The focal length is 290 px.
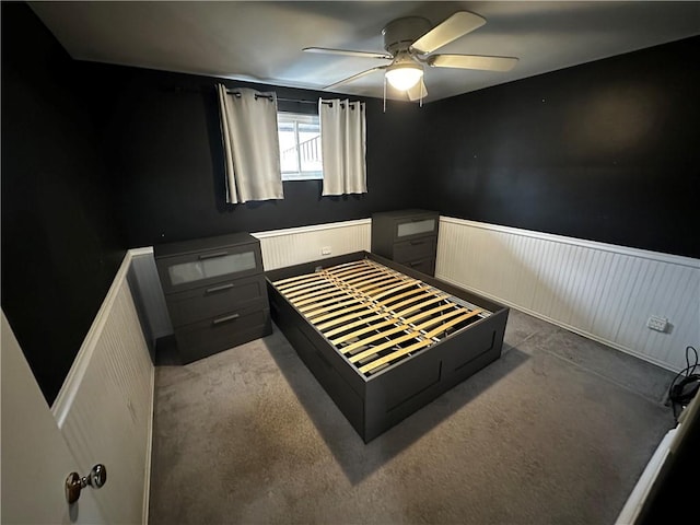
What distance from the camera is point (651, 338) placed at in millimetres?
2191

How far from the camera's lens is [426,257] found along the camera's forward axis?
11.9 ft

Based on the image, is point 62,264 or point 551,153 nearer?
point 62,264

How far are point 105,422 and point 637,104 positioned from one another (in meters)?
3.61

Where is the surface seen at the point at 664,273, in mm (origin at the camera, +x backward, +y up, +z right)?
(-2072, -83, 2279)

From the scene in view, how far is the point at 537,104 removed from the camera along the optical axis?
2580mm

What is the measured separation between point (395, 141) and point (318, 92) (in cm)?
111

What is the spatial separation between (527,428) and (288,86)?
3342 millimetres

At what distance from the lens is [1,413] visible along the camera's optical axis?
0.43 metres

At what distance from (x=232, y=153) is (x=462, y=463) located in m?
2.82

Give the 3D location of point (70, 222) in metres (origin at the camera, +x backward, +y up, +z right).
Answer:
(-1.25, 0.18, -1.23)

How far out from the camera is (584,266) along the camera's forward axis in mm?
2467

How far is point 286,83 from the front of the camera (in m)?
2.67

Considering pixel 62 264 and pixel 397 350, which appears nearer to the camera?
pixel 62 264

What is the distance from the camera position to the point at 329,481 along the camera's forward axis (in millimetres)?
1464

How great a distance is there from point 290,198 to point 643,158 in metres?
2.94

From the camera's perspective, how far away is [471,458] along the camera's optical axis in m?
1.56

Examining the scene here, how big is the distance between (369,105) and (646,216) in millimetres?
2734

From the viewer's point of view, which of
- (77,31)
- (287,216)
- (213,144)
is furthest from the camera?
(287,216)

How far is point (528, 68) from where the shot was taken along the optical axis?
7.71 feet

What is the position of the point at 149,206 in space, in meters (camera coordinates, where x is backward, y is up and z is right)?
(-2.40, 0.47, -1.69)

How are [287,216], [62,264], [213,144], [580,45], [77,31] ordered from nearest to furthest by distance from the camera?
[62,264] → [77,31] → [580,45] → [213,144] → [287,216]

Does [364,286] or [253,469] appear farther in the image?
[364,286]
